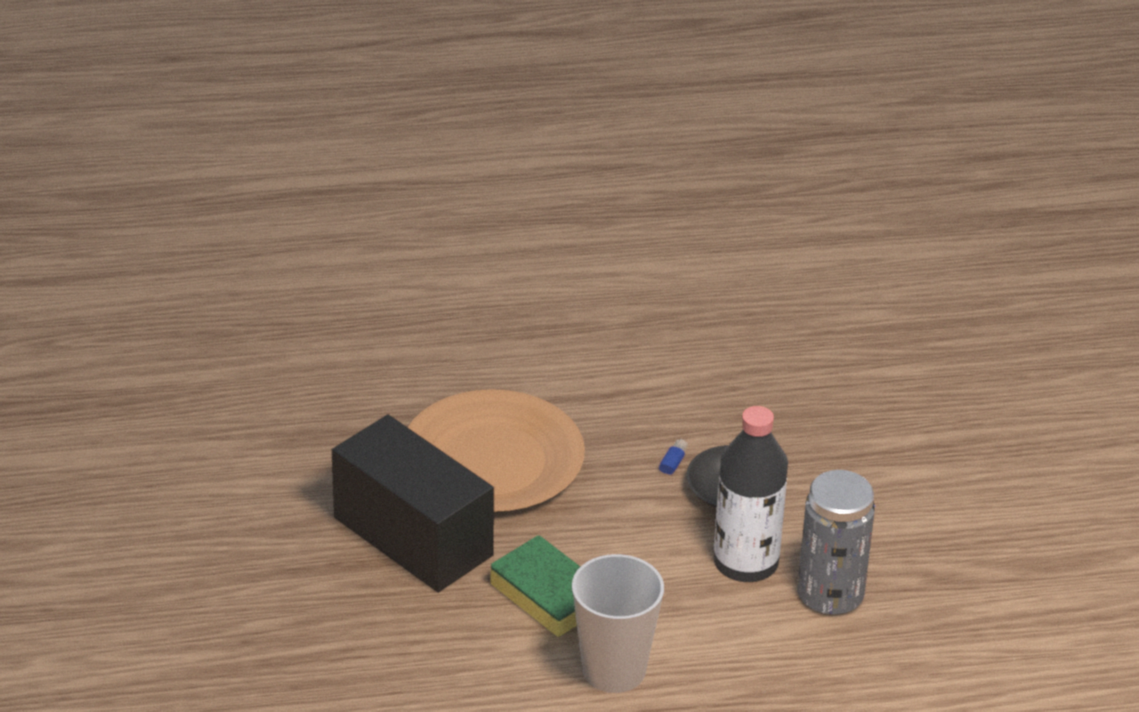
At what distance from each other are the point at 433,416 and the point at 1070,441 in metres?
0.680

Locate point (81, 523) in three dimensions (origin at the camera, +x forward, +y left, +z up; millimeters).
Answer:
(3046, 499, -172)

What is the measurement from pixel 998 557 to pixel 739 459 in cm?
31.5

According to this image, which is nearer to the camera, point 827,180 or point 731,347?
point 731,347

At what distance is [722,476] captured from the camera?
9.638 ft

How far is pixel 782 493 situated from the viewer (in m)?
2.945

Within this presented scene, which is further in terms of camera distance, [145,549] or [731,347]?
[731,347]

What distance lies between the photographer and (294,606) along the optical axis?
296.0 cm

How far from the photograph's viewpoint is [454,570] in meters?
2.980

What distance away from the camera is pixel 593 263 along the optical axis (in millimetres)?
3397

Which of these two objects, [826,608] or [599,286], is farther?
[599,286]

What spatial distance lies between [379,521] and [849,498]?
0.475m

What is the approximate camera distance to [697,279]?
3.379 meters

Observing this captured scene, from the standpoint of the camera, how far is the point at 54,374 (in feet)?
10.586

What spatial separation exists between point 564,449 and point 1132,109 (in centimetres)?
96.1

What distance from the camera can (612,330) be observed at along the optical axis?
10.844 feet

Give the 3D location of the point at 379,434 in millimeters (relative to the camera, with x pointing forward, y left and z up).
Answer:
(3017, 192, -80)
